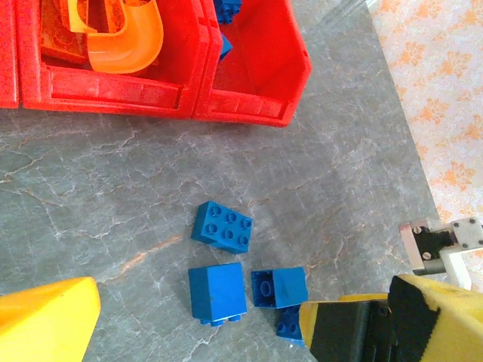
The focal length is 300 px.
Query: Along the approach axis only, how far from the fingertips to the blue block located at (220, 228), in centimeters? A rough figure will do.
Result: About 14 cm
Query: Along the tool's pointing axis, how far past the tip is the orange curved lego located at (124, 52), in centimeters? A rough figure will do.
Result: About 18 cm
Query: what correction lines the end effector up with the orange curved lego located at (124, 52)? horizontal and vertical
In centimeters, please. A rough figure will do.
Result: Left by 9 cm and up by 6 cm
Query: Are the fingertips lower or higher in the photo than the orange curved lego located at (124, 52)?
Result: Lower
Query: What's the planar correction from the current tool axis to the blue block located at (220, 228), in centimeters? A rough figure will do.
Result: Left by 2 cm and down by 7 cm
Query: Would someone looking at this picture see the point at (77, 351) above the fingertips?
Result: No
